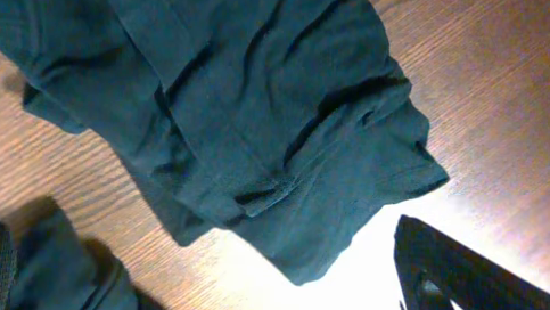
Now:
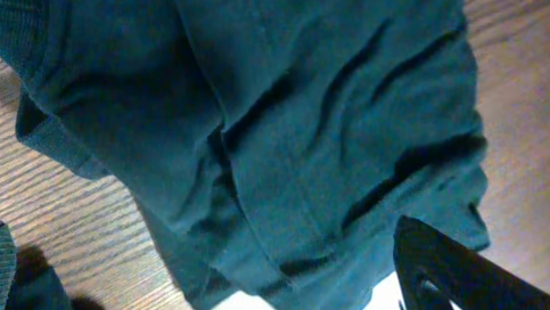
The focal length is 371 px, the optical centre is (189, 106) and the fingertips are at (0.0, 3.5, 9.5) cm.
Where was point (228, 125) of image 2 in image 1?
[166, 87]
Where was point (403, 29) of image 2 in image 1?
[297, 0]
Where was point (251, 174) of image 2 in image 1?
[192, 123]
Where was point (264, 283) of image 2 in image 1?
[228, 215]
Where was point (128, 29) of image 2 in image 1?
[81, 27]
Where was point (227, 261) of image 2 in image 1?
[189, 197]
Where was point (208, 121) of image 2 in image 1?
[149, 84]
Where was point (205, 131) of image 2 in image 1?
[148, 92]
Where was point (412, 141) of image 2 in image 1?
[330, 87]
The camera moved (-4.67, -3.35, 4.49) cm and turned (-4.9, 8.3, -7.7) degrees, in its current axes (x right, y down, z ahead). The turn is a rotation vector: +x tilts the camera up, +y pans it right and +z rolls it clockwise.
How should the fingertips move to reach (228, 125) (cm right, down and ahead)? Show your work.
Match in image 1: (166, 87)
Lens distortion: small
Without the rotation = (166, 87) rotated by (4.9, -8.3, 7.7) degrees = (116, 48)
Disparity in x = 116 - 228 = -112 px
Pixels from centre = 116 - 189 = -73 px
Depth = (focal length × move right - pixels from centre × move ahead) / disparity = (371 × (-4.67) - (-73) × 4.49) / (-112) = (-1732.57 - (-327.77)) / (-112) = -1404.8 / (-112) = 12.5 cm
Right of the camera = (x - centre x) × depth / focal length = (228 - 189) × 12.5 / 371 = 1.3 cm
Down from the camera = (y - centre y) × depth / focal length = (125 - 106) × 12.5 / 371 = 0.6 cm
From the fingertips = (right, down, depth) - fingertips = (1.3, 0.6, 12.5) - (0.0, 3.5, 9.5) = (1.3, -2.9, 3.0) cm
Between the fingers? no
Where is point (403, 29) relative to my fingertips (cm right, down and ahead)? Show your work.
Match in image 1: (297, 0)
Lens distortion: small
Without the rotation = (297, 0) rotated by (4.9, -8.3, 7.7) degrees = (258, -19)
Disparity in x = 258 - 403 = -145 px
Pixels from centre = 258 - 189 = 69 px
Depth = (focal length × move right - pixels from centre × move ahead) / disparity = (371 × (-4.67) - 69 × 4.49) / (-145) = (-1732.57 - 309.81) / (-145) = -2042.38 / (-145) = 14.1 cm
Right of the camera = (x - centre x) × depth / focal length = (403 - 189) × 14.1 / 371 = 8.1 cm
Down from the camera = (y - centre y) × depth / focal length = (29 - 106) × 14.1 / 371 = -2.9 cm
From the fingertips = (right, down, depth) - fingertips = (8.1, -2.9, 14.1) - (0.0, 3.5, 9.5) = (8.1, -6.4, 4.6) cm
Between the fingers? no
